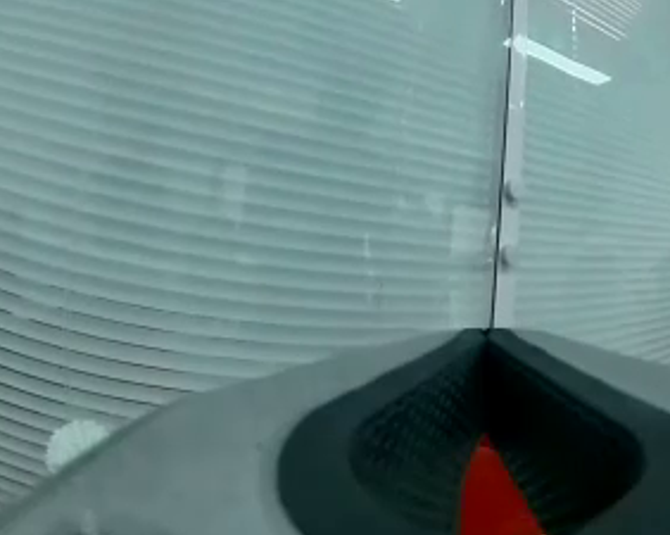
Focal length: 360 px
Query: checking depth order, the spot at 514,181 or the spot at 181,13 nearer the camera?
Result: the spot at 181,13
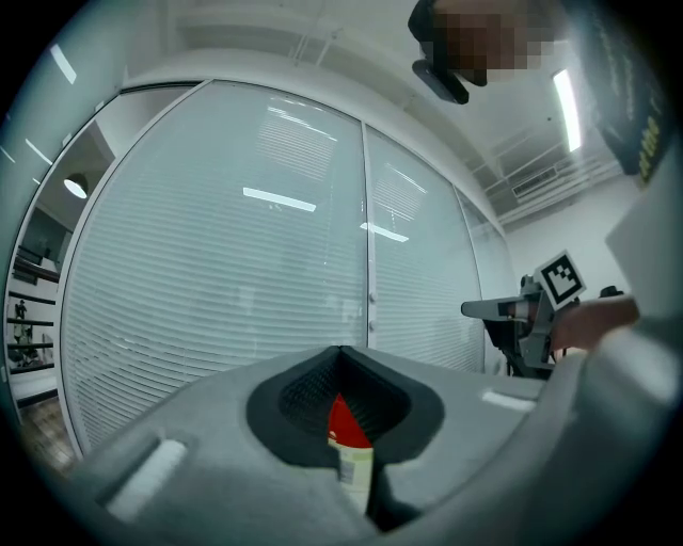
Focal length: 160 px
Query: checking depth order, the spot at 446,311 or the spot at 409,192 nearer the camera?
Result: the spot at 446,311
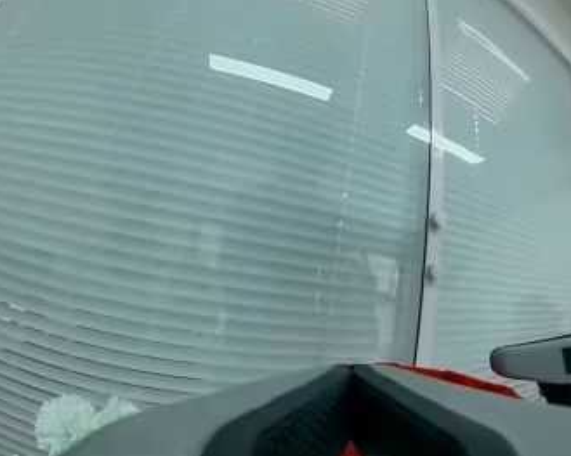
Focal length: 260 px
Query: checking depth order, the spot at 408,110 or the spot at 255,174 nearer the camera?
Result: the spot at 255,174
